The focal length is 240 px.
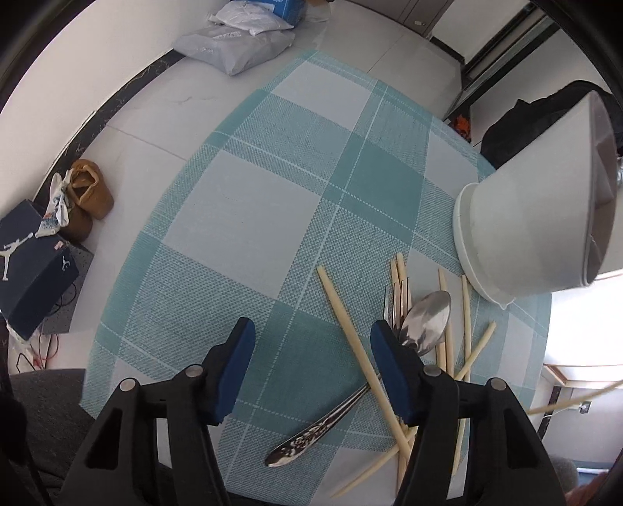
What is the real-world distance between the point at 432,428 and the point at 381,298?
10.1 cm

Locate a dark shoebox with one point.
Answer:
[30,268]

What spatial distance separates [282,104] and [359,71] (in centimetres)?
11.6

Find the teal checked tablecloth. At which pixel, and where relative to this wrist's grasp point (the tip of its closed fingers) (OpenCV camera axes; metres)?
[272, 202], offset (-0.023, -0.072, 0.008)

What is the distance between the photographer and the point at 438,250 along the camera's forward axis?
16.5 cm

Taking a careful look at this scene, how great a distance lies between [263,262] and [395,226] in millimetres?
92

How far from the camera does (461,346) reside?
15.4 centimetres

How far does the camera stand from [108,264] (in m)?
0.45

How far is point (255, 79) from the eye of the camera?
0.64 m

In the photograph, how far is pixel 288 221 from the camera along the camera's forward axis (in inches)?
5.47

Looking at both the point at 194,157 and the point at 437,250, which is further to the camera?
the point at 437,250

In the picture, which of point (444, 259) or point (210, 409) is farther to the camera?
point (444, 259)

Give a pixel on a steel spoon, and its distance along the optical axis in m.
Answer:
(424, 318), 0.136 m

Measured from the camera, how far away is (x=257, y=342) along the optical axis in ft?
0.40

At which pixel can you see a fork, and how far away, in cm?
[393, 307], 14.5 cm

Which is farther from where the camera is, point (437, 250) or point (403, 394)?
point (437, 250)

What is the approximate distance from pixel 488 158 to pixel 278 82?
490 mm

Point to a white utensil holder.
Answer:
(537, 217)

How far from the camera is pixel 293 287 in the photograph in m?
0.13

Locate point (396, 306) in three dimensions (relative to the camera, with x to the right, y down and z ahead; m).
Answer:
(0.054, 0.026, 0.145)

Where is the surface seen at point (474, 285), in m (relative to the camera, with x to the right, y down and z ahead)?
(0.127, 0.015, 0.155)

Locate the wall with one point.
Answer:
[139,32]

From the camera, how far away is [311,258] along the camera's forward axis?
0.454 feet
